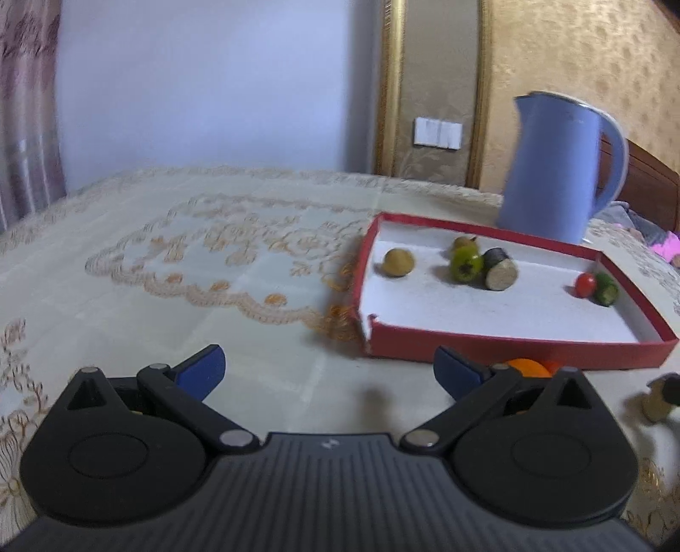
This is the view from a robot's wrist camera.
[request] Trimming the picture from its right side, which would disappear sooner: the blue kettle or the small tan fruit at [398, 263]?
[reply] the blue kettle
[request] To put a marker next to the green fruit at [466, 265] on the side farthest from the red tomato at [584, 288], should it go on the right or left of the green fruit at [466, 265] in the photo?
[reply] left
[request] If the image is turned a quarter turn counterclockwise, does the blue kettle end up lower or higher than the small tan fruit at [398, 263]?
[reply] higher
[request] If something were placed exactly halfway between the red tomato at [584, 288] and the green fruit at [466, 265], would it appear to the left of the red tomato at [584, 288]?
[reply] yes
